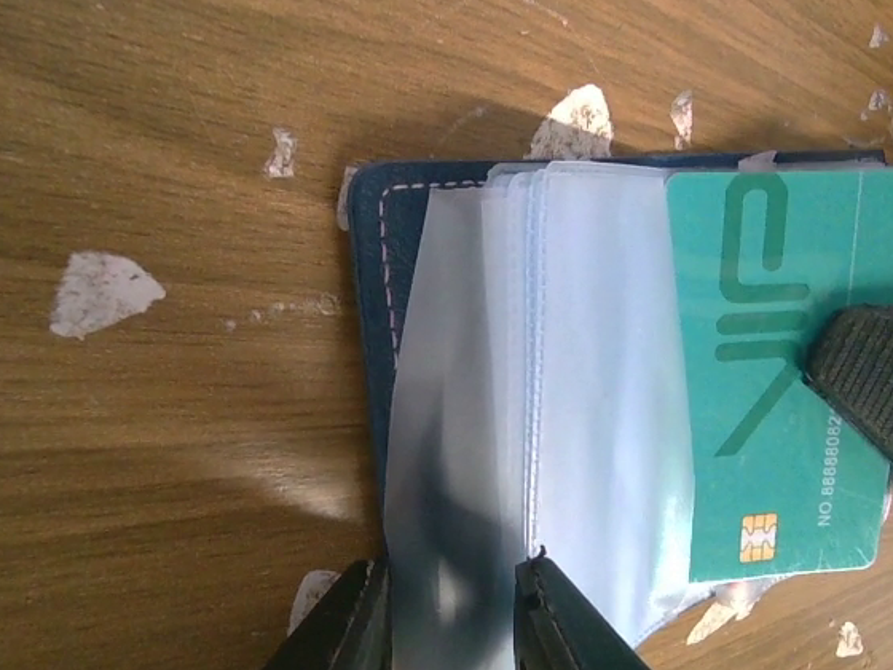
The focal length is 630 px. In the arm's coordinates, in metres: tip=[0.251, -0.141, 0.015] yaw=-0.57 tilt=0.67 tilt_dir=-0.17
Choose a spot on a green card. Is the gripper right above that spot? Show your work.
Green card: at (785, 351)
Going straight down, the gripper lands at: (452, 598)
Error right in the image ≈ 0.074 m
Error up in the image ≈ 0.032 m
Image right, in the arm's axes = (cos(yaw), sin(yaw)) = (cos(-0.57), sin(-0.57)) = (0.842, -0.540)
Image up, in the arm's axes = (-sin(yaw), cos(yaw)) = (0.540, 0.842)
Move = error right × image right + error up × image up = 0.074 × (0.842, -0.540) + 0.032 × (0.540, 0.842) = (0.080, -0.013) m
Goal = tip + move = (0.251, -0.141) + (0.080, -0.013) = (0.331, -0.154) m
Distance to move = √(0.080² + (-0.013)²) = 0.081 m
Lined up (within 0.02 m)? 0.081 ≥ 0.02, so no
